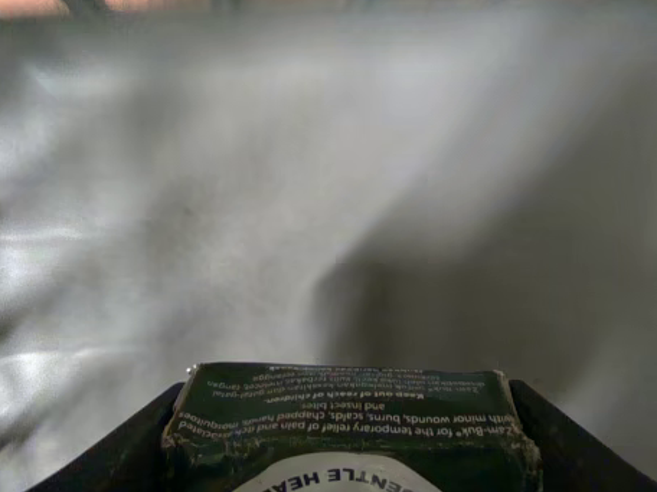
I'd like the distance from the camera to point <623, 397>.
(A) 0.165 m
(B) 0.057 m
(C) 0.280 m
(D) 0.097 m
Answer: A
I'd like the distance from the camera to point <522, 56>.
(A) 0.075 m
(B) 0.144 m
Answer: B
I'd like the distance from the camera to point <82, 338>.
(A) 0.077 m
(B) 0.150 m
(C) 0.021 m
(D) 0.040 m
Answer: B
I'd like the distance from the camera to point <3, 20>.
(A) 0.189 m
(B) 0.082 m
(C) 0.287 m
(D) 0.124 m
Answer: D
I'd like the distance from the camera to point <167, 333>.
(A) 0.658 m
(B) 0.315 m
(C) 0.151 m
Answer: C
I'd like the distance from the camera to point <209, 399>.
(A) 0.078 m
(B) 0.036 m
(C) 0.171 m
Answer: A
